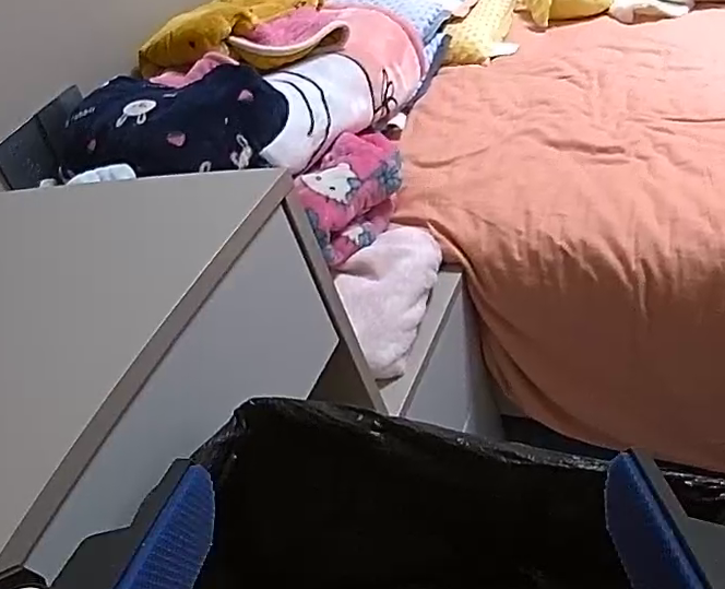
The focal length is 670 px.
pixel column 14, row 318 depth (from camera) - 48 centimeters
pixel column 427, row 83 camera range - 127 centimeters
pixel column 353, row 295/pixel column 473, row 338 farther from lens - pixel column 473, row 338
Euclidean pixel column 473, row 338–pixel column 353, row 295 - 23 centimeters
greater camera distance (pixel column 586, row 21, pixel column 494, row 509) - pixel column 586, row 21
